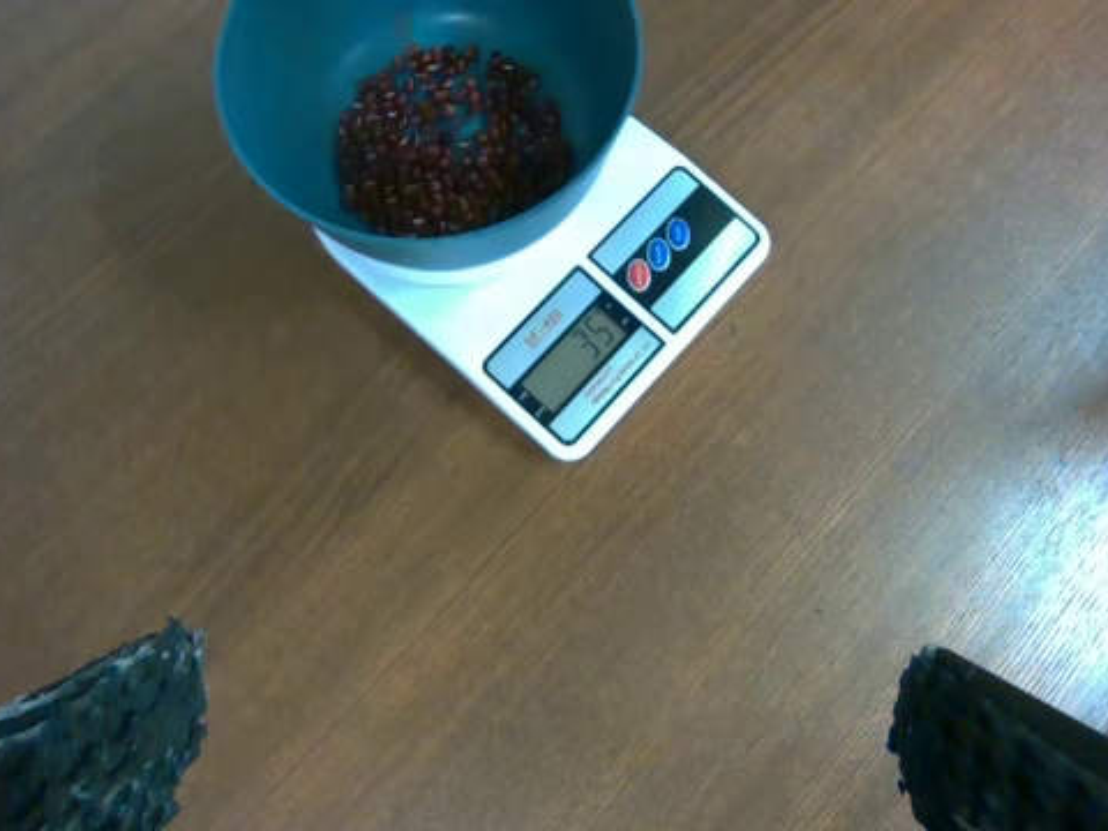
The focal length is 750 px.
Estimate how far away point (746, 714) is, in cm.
32.5
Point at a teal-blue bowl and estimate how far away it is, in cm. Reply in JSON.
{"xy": [301, 47], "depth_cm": 33.2}
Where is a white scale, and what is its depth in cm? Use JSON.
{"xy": [557, 324], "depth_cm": 35.0}
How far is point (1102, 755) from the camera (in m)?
0.067
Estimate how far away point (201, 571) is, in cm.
34.4
